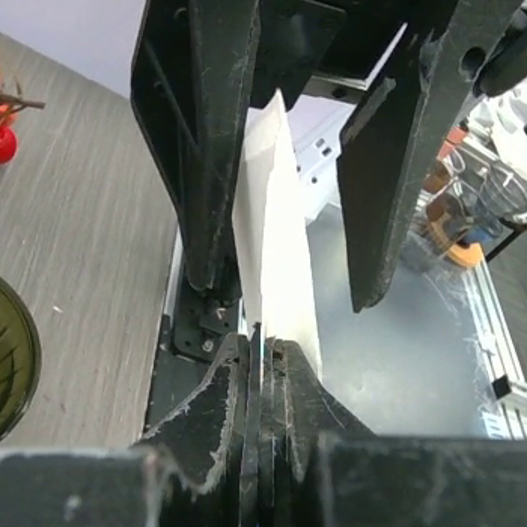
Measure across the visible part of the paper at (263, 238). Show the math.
Real span: about 2.1 cm
Edge pixels: (234, 241), (306, 234)
Span in the image = sqrt((306 - 234)^2 + (241 - 234)^2) = 72 px
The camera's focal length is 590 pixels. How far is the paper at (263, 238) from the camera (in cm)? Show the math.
Depth = focal length * real span / span in the image = 590 * 2.1 / 72 = 17.2 cm
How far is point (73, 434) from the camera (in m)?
0.46
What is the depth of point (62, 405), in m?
0.47
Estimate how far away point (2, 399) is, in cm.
25.2
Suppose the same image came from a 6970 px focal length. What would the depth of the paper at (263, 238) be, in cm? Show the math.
Depth = focal length * real span / span in the image = 6970 * 2.1 / 72 = 203.3 cm
